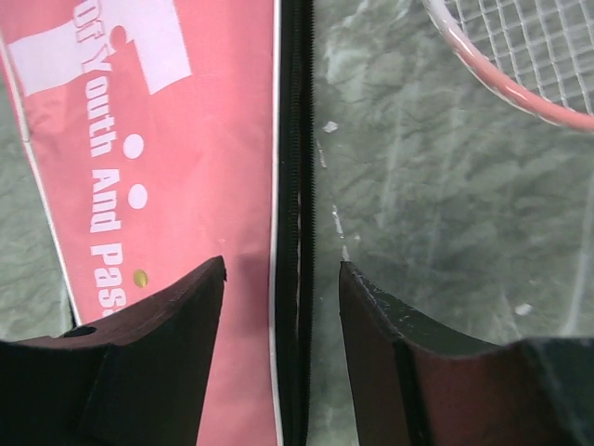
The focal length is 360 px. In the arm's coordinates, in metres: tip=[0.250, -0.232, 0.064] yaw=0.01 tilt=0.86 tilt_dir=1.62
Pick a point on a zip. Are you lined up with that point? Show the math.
Zip: pixel (295, 259)
Where the gripper would land if it went straight down: (285, 262)
Gap right in the picture ≈ 0.004 m
Gap up in the picture ≈ 0.001 m
Picture right, in the arm's axes = (cos(yaw), sin(yaw)) = (cos(0.01), sin(0.01)) = (1.000, 0.010)
Picture up, in the arm's axes = (-sin(yaw), cos(yaw)) = (-0.010, 1.000)
Move = gap right × picture right + gap up × picture up = 0.004 × (1.000, 0.010) + 0.001 × (-0.010, 1.000) = (0.004, 0.001) m
New position = tip + move = (0.250, -0.232) + (0.004, 0.001) = (0.254, -0.231) m
Length of the move = √(0.004² + 0.001²) = 0.004 m
Lined up (within 0.02 m)? 0.004 < 0.02, so yes
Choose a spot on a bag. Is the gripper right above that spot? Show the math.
Bag: pixel (161, 111)
Where the gripper would land if it went straight down: (285, 262)
Gap right in the picture ≈ -0.057 m
Gap up in the picture ≈ 0.070 m
Picture right, in the arm's axes = (cos(yaw), sin(yaw)) = (cos(0.01), sin(0.01)) = (1.000, 0.010)
Picture up, in the arm's axes = (-sin(yaw), cos(yaw)) = (-0.010, 1.000)
Move = gap right × picture right + gap up × picture up = -0.057 × (1.000, 0.010) + 0.070 × (-0.010, 1.000) = (-0.058, 0.069) m
New position = tip + move = (0.250, -0.232) + (-0.058, 0.069) = (0.192, -0.163) m
Length of the move = √((-0.058)² + 0.069²) = 0.090 m
Lined up (within 0.02 m)? 0.090 ≥ 0.02, so no
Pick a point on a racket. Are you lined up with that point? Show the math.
Racket: pixel (529, 48)
Where the gripper would land if it went straight down: (285, 262)
Gap right in the picture ≈ 0.123 m
Gap up in the picture ≈ 0.109 m
Picture right, in the arm's axes = (cos(yaw), sin(yaw)) = (cos(0.01), sin(0.01)) = (1.000, 0.010)
Picture up, in the arm's axes = (-sin(yaw), cos(yaw)) = (-0.010, 1.000)
Move = gap right × picture right + gap up × picture up = 0.123 × (1.000, 0.010) + 0.109 × (-0.010, 1.000) = (0.122, 0.110) m
New position = tip + move = (0.250, -0.232) + (0.122, 0.110) = (0.372, -0.122) m
Length of the move = √(0.122² + 0.110²) = 0.164 m
Lined up (within 0.02 m)? 0.164 ≥ 0.02, so no
